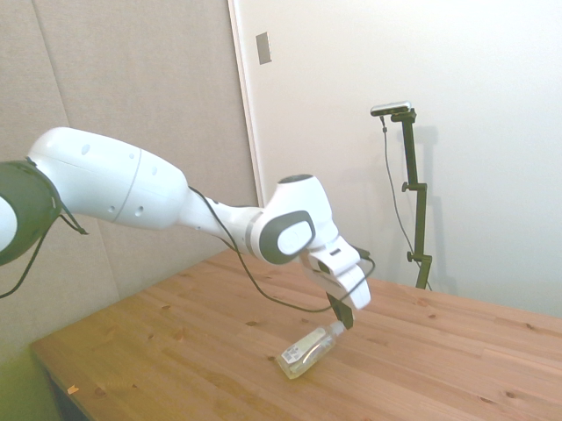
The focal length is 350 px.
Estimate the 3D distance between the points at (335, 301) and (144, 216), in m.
0.43
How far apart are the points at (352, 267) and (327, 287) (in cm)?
10.5
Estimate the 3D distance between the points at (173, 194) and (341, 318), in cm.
45.5
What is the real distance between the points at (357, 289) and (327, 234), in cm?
11.1
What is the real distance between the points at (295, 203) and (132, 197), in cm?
26.8
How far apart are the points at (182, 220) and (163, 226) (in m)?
0.08
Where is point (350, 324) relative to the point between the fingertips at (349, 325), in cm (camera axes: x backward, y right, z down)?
1.1, 0.2, -0.5
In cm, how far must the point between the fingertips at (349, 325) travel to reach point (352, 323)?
1.4
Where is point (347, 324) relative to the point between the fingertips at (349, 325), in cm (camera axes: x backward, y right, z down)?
1.7, -0.7, -0.9
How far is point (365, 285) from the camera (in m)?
0.62
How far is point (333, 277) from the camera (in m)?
0.63
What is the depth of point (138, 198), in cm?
44.0
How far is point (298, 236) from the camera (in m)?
0.58
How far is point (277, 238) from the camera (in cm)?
56.4
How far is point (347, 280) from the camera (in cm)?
60.9
